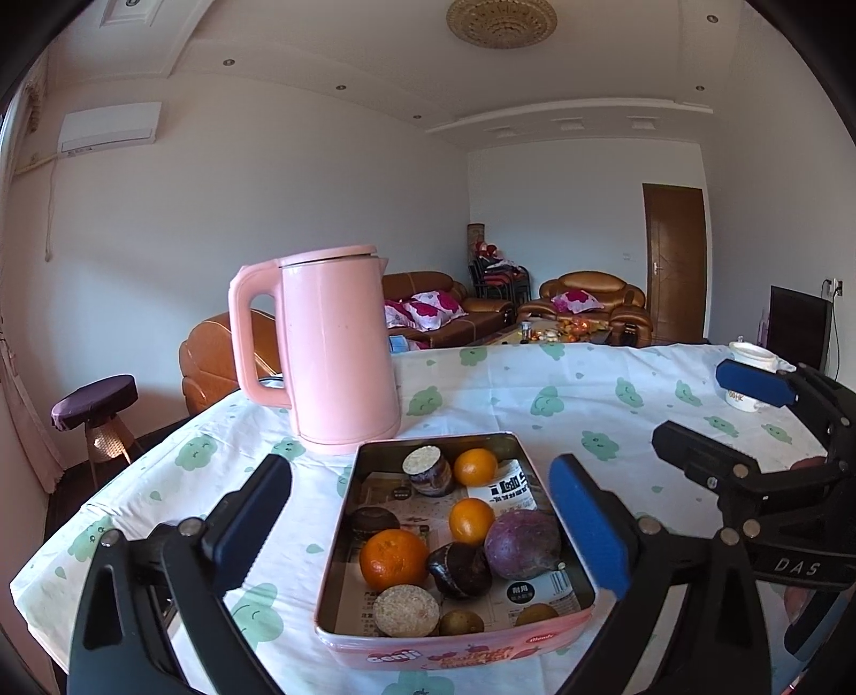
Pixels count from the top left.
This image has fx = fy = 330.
Input: Compute the position of the pink kettle relative to the camera in centimetres. Axis convention: x right, y forward, z up.
Output: -8.7, 35.4, -3.4
